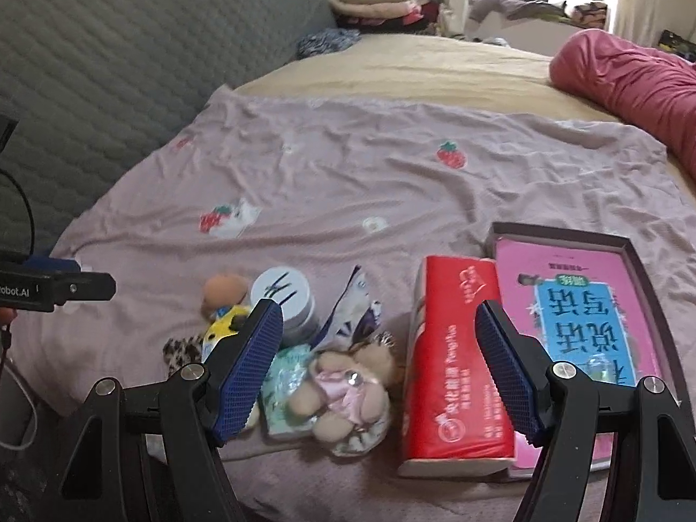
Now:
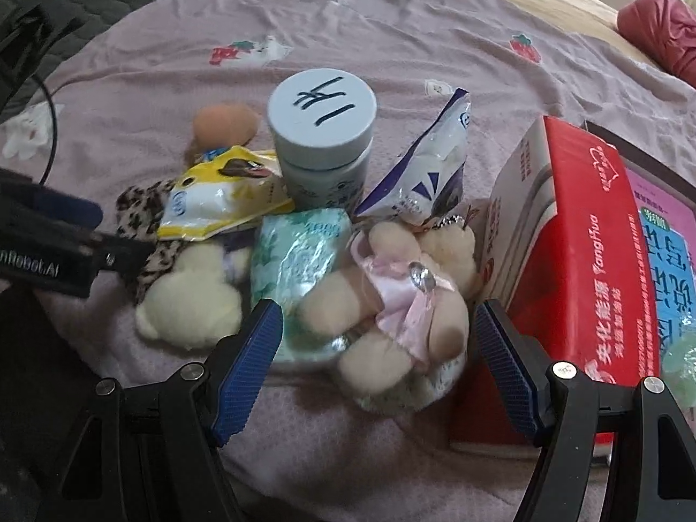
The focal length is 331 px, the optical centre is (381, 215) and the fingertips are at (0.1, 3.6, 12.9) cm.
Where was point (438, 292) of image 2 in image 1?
[365, 384]
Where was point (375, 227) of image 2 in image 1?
[321, 356]
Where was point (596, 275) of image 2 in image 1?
[448, 364]
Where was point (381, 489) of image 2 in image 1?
[362, 507]
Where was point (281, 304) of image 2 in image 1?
[279, 402]
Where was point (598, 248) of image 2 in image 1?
[453, 346]
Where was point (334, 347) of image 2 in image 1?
[312, 422]
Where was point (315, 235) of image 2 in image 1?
[292, 362]
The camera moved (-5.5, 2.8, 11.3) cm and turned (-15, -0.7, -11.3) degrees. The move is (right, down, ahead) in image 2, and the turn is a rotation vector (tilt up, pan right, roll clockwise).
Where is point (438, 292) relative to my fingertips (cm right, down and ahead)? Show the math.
In image 1: (365, 384)
Lens distortion: too large to triangulate
Depth by eye ~ 13.9 cm
Right of the camera = (x - centre x) * depth / focal length = (438 - 381) * 13.9 / 331 = 2.4 cm
Down from the camera = (y - centre y) * depth / focal length = (292 - 215) * 13.9 / 331 = 3.2 cm
From the fingertips = (right, down, depth) - fingertips = (2.4, 3.2, 13.9) - (0.1, 3.6, 12.9) = (2.3, -0.4, 1.0) cm
Between the fingers? maybe
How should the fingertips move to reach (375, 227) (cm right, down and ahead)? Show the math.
In image 1: (321, 356)
Lens distortion: too large to triangulate
Depth by eye ~ 14.1 cm
Right of the camera = (x - centre x) * depth / focal length = (375 - 381) * 14.1 / 331 = -0.3 cm
Down from the camera = (y - centre y) * depth / focal length = (227 - 215) * 14.1 / 331 = 0.5 cm
From the fingertips = (right, down, depth) - fingertips = (-0.3, 0.5, 14.1) - (0.1, 3.6, 12.9) = (-0.4, -3.1, 1.2) cm
Between the fingers? no
